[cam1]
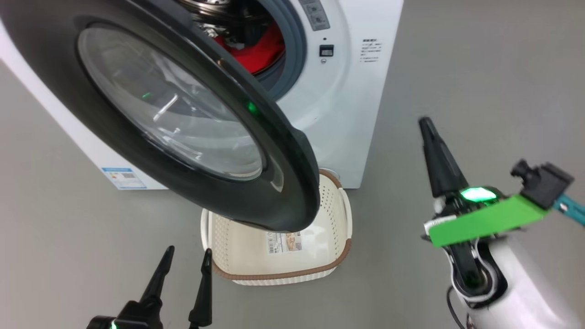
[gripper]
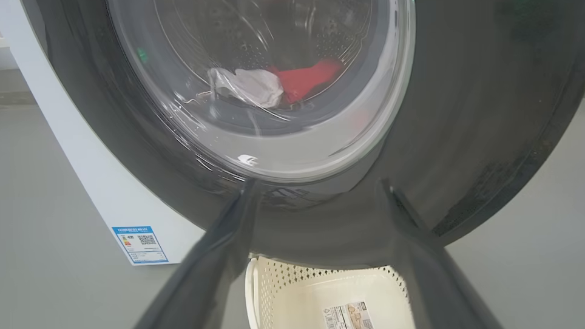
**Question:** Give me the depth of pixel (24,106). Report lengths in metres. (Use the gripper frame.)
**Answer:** 1.273 metres

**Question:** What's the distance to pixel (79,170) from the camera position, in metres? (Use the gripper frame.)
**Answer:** 0.477 metres

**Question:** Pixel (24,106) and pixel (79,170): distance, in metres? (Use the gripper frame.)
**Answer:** 1.141 metres

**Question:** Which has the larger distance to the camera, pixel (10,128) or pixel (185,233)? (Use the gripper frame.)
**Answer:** pixel (10,128)

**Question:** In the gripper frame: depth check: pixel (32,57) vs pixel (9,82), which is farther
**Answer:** pixel (9,82)

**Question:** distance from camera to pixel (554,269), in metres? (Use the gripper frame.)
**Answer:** 0.595 metres

